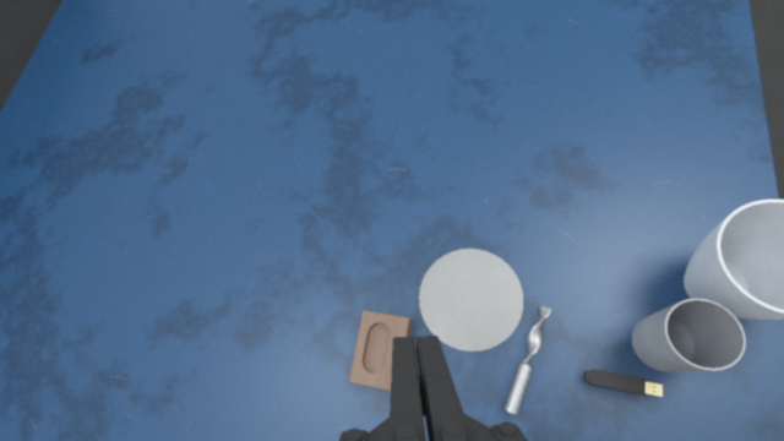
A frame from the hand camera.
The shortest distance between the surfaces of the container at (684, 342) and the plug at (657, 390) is 1 centimeter.
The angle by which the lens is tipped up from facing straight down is 24°.
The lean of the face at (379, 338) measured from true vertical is 90°.
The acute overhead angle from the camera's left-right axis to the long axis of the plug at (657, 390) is 12°.
